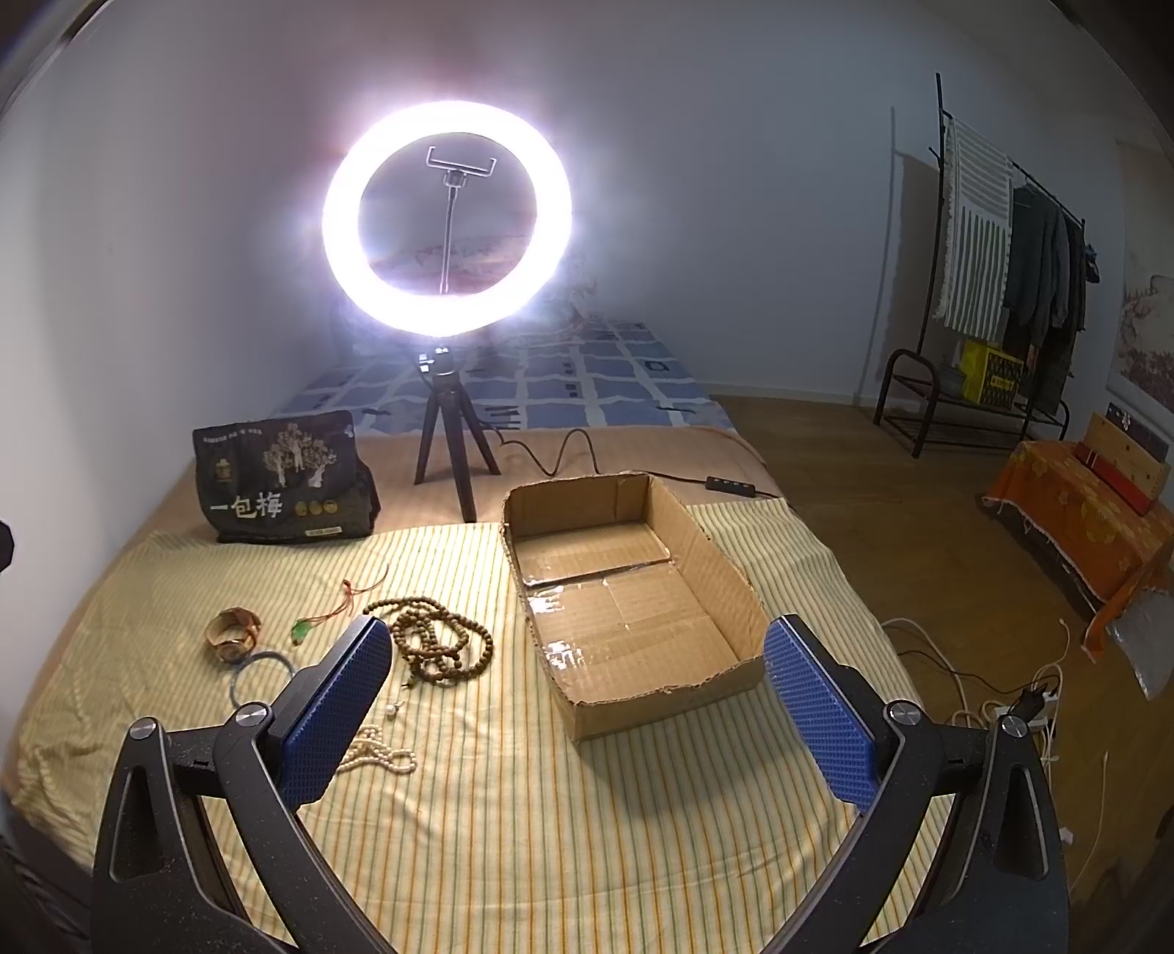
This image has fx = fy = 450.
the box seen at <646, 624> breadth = 184 mm.
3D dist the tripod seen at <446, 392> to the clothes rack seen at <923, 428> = 1736 mm.
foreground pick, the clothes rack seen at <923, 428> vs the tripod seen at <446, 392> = The tripod.
